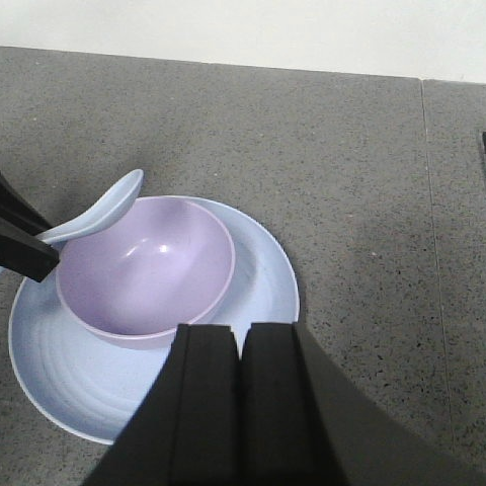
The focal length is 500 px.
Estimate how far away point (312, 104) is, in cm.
60.6
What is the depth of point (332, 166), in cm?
53.2
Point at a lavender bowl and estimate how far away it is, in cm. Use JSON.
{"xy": [155, 272], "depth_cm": 42.7}
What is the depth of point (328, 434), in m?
0.07
